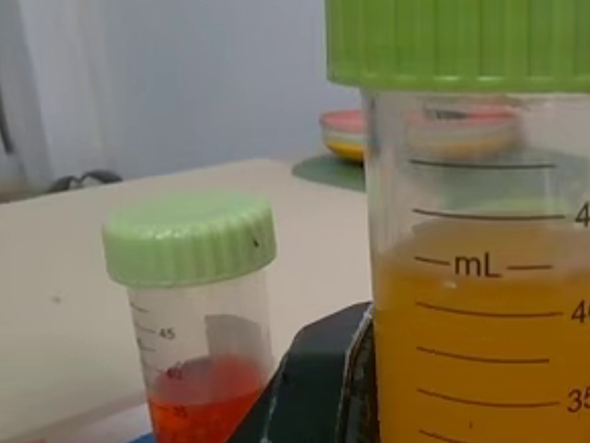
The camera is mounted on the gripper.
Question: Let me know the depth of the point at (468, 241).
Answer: The point at (468, 241) lies at roughly 7.1 centimetres from the camera.

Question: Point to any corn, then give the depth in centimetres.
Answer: I'd need a view that shows the corn, and this one doesn't.

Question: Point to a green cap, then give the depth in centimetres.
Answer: (513, 13), 6.3 centimetres

